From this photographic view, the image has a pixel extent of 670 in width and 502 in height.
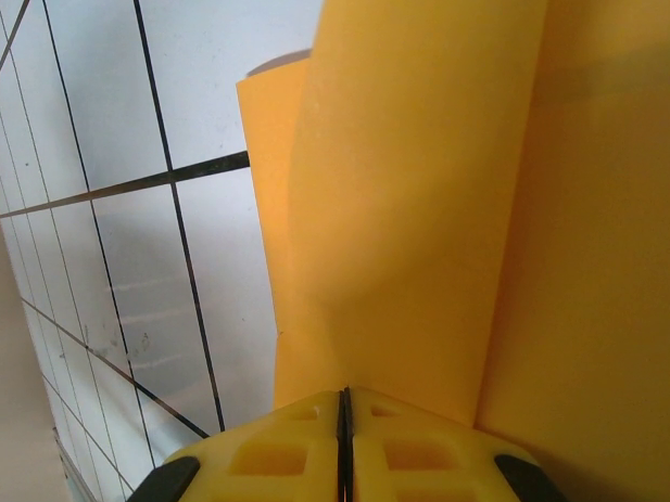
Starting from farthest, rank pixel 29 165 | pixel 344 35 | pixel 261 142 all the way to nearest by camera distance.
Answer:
pixel 29 165 > pixel 261 142 > pixel 344 35

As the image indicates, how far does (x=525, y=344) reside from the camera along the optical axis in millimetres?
63

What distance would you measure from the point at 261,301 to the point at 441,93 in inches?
2.88

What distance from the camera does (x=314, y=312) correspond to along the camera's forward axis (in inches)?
3.79

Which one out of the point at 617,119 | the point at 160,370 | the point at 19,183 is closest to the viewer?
the point at 617,119

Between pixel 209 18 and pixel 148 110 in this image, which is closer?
pixel 209 18

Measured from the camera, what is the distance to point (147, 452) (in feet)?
0.799

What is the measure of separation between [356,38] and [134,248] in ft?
0.471

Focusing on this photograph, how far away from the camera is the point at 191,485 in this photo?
0.057 meters

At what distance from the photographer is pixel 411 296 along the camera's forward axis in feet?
0.247

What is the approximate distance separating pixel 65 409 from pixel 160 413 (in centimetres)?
33.1

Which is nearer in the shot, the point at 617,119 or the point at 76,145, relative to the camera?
the point at 617,119

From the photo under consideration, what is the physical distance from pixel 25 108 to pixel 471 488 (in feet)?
1.081

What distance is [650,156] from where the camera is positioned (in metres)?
0.048

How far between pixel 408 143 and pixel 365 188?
0.041ft

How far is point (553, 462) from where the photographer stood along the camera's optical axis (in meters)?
0.065

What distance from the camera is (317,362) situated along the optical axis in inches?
3.90

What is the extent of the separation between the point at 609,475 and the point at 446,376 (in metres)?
0.026

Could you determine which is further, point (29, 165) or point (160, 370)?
point (29, 165)

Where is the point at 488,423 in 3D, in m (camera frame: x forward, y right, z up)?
(0.071, 0.026, -0.029)

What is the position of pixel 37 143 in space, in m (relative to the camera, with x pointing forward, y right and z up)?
(0.269, -0.188, 0.068)

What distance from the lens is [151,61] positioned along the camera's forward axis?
0.131 m

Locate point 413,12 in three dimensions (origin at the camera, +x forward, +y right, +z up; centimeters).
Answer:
(6.4, 1.2, 3.6)
